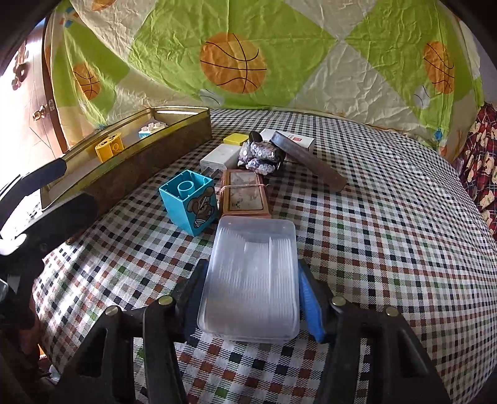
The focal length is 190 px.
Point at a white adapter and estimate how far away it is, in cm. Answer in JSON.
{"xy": [219, 158], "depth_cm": 20.7}
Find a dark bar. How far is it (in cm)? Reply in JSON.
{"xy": [311, 162], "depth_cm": 18.8}
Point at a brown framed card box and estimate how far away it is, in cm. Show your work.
Pixel: (245, 194)
Endpoints: (220, 191), (265, 194)
Size in pixels = sqrt((265 - 220)^2 + (194 - 191)^2) = 45 px
Physical size ≈ 4.1 cm
Distance from the camera = focal length * physical size / size in pixels = 190 * 4.1 / 45 = 17.3 cm
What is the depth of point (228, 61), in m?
0.328
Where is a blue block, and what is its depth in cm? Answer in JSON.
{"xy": [191, 200], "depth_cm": 12.9}
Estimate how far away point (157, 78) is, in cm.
37.2
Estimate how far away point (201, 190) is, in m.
0.133
